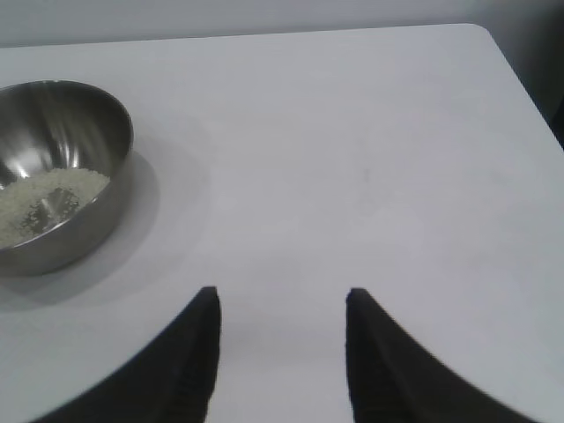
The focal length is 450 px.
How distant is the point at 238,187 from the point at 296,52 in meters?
0.25

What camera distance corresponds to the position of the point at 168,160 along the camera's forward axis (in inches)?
19.29

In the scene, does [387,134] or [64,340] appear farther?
[387,134]

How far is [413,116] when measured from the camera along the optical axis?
50.7 cm

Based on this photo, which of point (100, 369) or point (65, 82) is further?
point (65, 82)

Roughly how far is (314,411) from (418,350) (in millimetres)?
249

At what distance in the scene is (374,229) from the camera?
16.08 inches

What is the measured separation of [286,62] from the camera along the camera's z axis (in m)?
0.60

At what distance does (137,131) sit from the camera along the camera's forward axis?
0.53m

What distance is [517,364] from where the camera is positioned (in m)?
0.32

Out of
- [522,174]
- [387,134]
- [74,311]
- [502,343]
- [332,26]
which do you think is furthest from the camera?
[332,26]

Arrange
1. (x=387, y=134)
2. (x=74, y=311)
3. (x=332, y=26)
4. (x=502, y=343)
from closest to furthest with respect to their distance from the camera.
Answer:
(x=502, y=343) < (x=74, y=311) < (x=387, y=134) < (x=332, y=26)

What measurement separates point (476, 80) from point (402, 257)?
27.7 cm

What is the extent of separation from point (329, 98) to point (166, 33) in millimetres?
301

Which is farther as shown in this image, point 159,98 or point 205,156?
point 159,98

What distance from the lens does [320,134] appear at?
19.68 inches

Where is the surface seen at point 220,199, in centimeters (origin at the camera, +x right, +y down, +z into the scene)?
(-6.4, -0.2, 44.7)

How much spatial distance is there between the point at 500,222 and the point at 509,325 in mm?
99

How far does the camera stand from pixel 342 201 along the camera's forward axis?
433 millimetres

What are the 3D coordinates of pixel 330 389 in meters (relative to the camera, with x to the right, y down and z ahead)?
(0.032, 0.132, 0.320)

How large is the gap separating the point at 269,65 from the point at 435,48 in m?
0.22

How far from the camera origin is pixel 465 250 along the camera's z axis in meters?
0.39

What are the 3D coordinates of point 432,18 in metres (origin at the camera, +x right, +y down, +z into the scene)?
(0.210, -0.261, 0.652)
